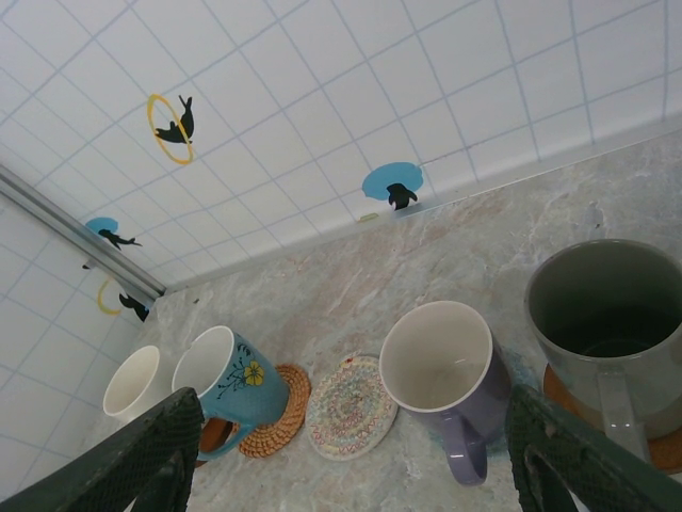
### What's the z-distance of the empty pastel woven coaster seen at (351, 408) from the camera? Round it. Don't use digits.
Forty-one centimetres

### How far is the grey cup seen at (607, 320) to the blue flowered cup seen at (229, 384)? Round it. Don't use digits.
Thirty-two centimetres

### Is the gap between the camera and the blue flowered cup seen at (229, 384) smaller than 19 centimetres? (yes/no)
No

### camera to the spot at (291, 366) distance pls
Round it. Don't use digits.
Forty-nine centimetres

### Is the gap between the camera and the purple cup seen at (442, 373) smaller than 15 centimetres? (yes/no)
No

